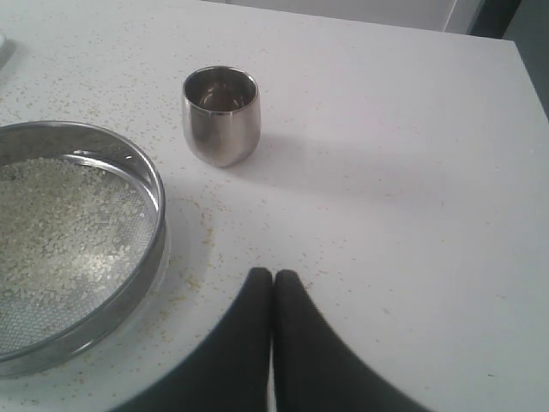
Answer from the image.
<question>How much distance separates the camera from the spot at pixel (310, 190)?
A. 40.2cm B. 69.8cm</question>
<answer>A.</answer>
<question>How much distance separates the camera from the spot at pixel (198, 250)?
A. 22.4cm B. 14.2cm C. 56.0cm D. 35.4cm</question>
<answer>D.</answer>
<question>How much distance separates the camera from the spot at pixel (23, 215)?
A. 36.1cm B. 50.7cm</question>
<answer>A.</answer>
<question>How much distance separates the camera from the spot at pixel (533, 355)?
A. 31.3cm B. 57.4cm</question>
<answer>A.</answer>
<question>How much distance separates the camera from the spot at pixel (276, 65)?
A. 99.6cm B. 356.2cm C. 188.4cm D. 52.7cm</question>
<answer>D.</answer>
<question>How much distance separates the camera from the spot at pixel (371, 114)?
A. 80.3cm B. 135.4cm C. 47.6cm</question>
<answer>C.</answer>
